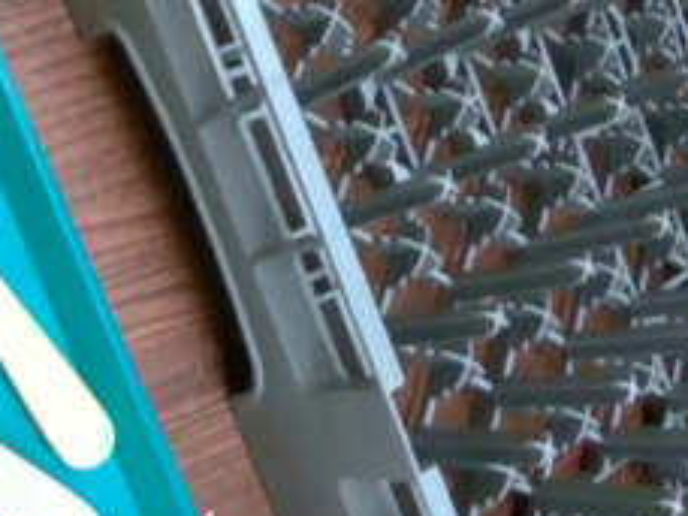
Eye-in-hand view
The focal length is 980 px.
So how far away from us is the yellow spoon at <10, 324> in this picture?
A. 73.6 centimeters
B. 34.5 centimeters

B. 34.5 centimeters

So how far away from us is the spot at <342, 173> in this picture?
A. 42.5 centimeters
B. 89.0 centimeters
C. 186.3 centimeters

A. 42.5 centimeters

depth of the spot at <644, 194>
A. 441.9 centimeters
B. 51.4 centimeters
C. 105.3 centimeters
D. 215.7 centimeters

B. 51.4 centimeters

